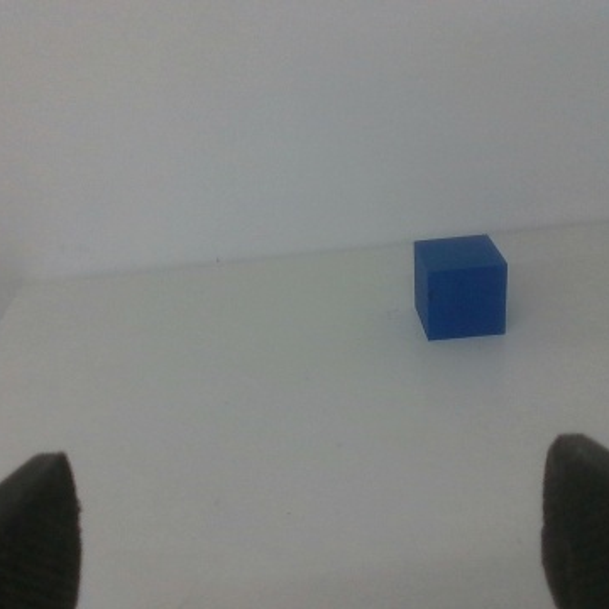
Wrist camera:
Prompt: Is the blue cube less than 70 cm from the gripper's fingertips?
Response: yes

